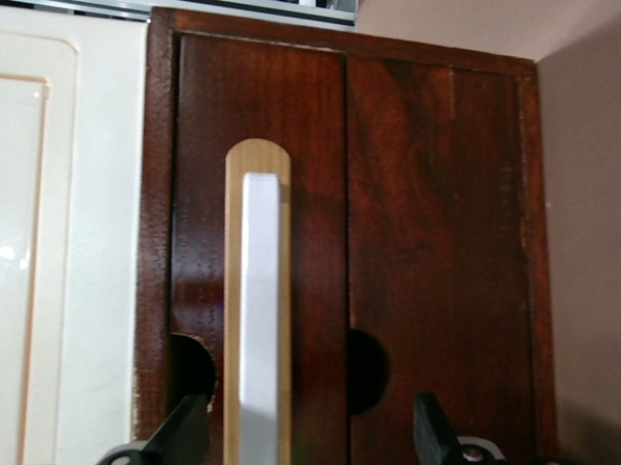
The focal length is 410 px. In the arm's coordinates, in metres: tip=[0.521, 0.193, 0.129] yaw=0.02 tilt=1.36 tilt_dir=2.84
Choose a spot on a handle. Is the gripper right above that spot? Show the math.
Handle: at (258, 312)
Going straight down, the gripper lands at: (306, 384)
Gap right in the image ≈ 0.015 m, after correcting for the viewing angle (in raw pixels, the point is left of the landing spot)
Gap up in the image ≈ 0.029 m
Image right, in the arm's axes = (cos(yaw), sin(yaw)) = (cos(0.02), sin(0.02)) = (1.000, 0.020)
Image up, in the arm's axes = (-sin(yaw), cos(yaw)) = (-0.020, 1.000)
Move = gap right × image right + gap up × image up = 0.015 × (1.000, 0.020) + 0.029 × (-0.020, 1.000) = (0.014, 0.029) m
New position = tip + move = (0.521, 0.193) + (0.014, 0.029) = (0.535, 0.222) m
Distance to move = √(0.014² + 0.029²) = 0.032 m
Lined up (within 0.02 m)? 0.032 ≥ 0.02, so no
